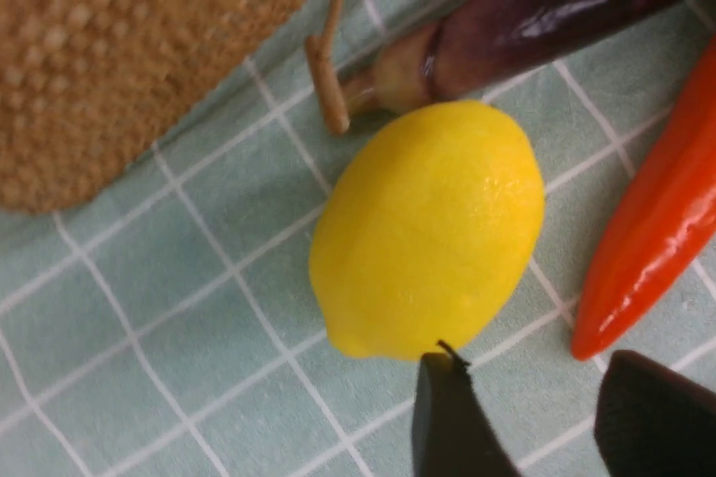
For my lab report, what is the width of the yellow lemon (millimeters)?
Answer: About 60 mm
What's the distance between the yellow lemon at (427, 231) and the carrot at (656, 218) (millimeters)?
Answer: About 89 mm
depth of the yellow lemon
Answer in millimeters.
Answer: About 161 mm
